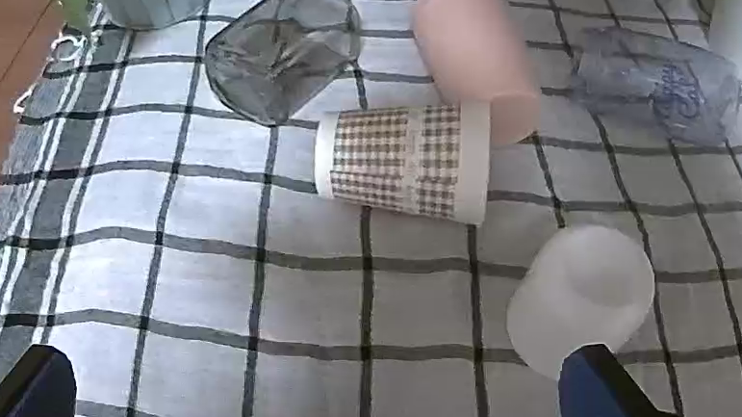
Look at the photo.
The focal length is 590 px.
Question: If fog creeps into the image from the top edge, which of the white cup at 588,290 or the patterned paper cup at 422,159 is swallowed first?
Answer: the patterned paper cup

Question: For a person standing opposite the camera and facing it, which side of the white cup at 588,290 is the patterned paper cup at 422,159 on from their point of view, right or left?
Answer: right

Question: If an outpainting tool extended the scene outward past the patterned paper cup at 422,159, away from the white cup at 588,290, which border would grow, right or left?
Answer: left

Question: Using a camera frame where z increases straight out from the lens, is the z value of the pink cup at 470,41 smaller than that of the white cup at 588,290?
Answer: no

